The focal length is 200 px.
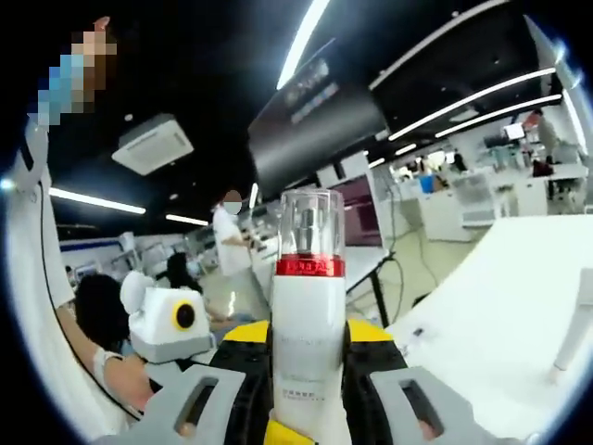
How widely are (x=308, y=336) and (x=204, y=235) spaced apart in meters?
4.870

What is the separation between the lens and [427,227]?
2.528 meters

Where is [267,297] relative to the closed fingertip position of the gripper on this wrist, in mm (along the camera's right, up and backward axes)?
(-383, -516, -1516)

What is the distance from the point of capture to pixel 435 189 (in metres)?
2.328

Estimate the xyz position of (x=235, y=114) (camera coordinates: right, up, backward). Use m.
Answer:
(-0.987, 1.583, -2.152)

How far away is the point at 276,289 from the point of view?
0.331 ft

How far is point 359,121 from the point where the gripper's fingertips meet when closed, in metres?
0.440

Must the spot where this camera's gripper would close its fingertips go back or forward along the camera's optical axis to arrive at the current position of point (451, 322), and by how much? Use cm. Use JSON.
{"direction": "forward", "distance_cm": 19.3}

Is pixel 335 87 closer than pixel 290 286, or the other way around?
pixel 290 286

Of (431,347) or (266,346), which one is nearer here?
(266,346)

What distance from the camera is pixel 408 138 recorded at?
418.1cm

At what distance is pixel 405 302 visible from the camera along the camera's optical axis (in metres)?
1.576

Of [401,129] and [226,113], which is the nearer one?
[226,113]

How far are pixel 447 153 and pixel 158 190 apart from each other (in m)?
6.564

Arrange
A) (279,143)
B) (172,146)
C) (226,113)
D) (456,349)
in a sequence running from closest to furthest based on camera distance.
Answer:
(456,349)
(279,143)
(172,146)
(226,113)

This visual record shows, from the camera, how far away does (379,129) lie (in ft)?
1.236

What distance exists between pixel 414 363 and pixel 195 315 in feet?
1.220

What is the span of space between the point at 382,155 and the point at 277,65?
3.738 m

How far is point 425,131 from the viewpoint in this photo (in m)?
3.876

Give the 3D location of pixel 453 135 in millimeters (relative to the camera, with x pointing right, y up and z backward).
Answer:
(3574, 2399, -3447)

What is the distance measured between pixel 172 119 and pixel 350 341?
2412mm

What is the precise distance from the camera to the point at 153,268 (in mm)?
3577

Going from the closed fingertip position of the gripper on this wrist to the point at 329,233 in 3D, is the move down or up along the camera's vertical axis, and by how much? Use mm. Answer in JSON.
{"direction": "up", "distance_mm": 55}

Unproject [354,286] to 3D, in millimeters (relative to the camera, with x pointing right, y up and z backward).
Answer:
(113, -134, -469)

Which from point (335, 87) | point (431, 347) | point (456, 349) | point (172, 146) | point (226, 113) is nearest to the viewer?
point (456, 349)

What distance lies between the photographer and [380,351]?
0.241 feet

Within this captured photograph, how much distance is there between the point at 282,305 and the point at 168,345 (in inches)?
4.32
